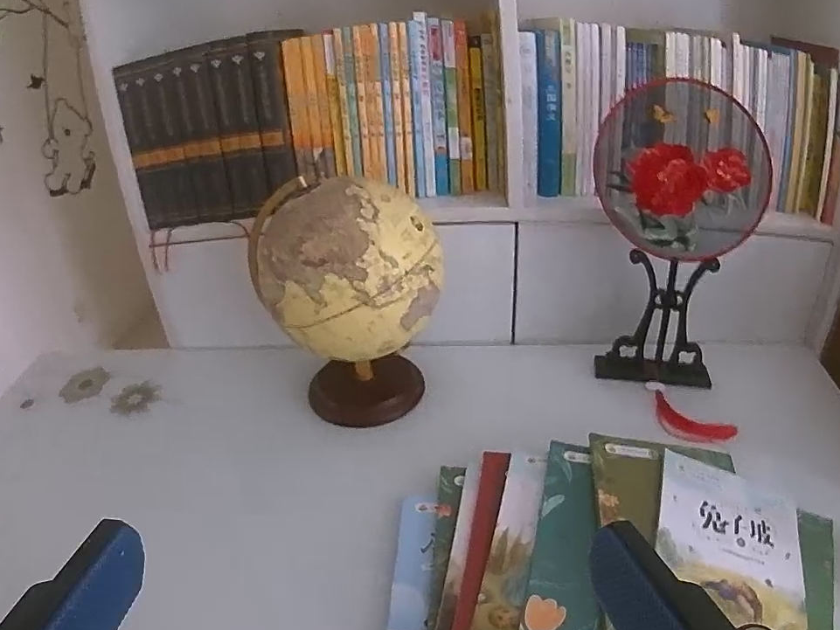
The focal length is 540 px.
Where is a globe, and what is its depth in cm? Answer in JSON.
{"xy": [343, 253], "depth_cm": 46.2}
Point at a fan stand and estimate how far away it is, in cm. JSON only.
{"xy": [624, 364], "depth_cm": 60.4}
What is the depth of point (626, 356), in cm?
60.8
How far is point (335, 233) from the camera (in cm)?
46.3
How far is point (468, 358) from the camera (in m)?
0.680
